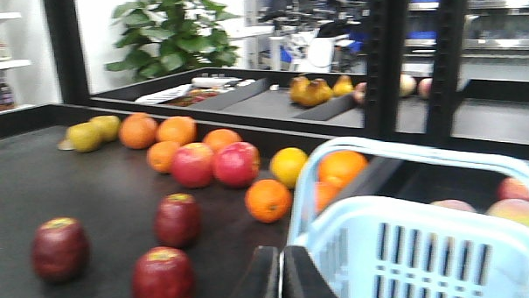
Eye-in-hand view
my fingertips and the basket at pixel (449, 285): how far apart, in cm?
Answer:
38
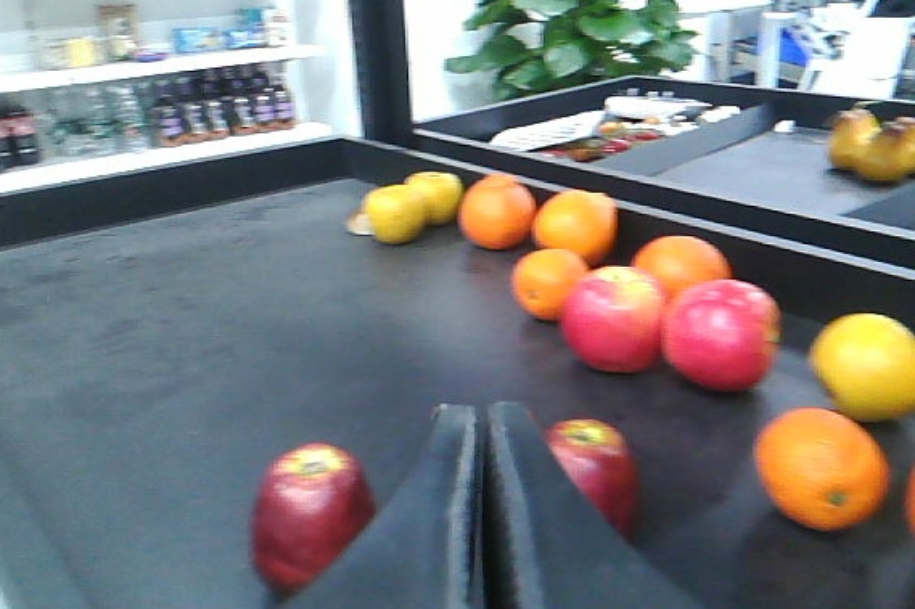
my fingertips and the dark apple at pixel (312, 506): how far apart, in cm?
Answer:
34
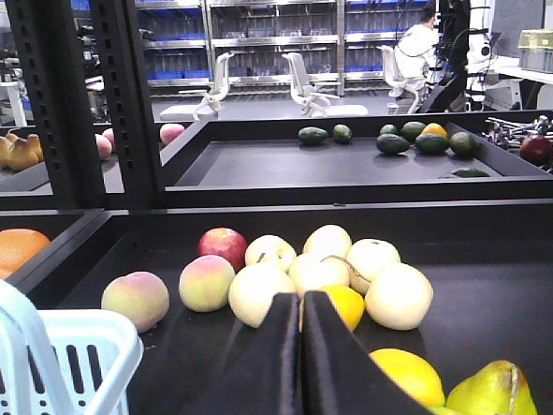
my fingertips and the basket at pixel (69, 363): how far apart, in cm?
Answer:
32
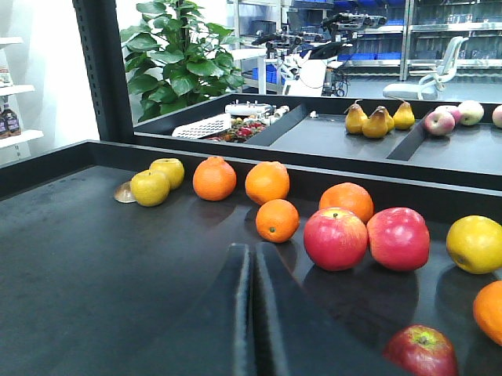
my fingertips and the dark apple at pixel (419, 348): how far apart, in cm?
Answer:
30
